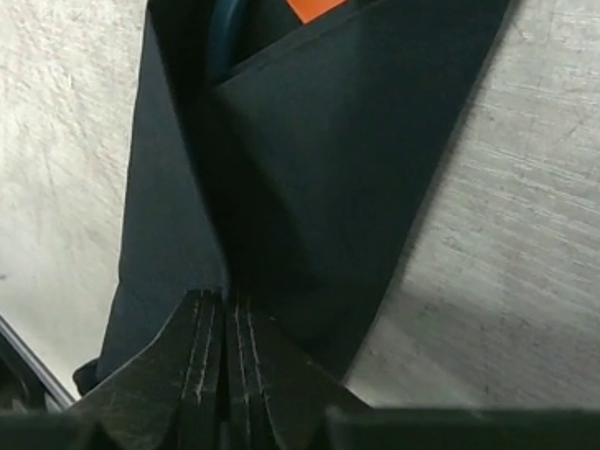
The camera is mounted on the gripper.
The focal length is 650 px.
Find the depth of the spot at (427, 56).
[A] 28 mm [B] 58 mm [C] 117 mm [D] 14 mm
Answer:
[C] 117 mm
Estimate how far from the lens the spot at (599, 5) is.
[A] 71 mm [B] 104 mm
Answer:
[B] 104 mm
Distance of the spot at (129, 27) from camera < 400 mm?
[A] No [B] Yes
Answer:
[B] Yes
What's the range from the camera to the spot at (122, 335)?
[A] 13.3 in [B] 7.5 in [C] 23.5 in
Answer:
[B] 7.5 in
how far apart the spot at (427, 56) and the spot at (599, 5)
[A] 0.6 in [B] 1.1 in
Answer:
[B] 1.1 in
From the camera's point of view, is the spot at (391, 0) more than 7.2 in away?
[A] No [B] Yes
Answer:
[A] No
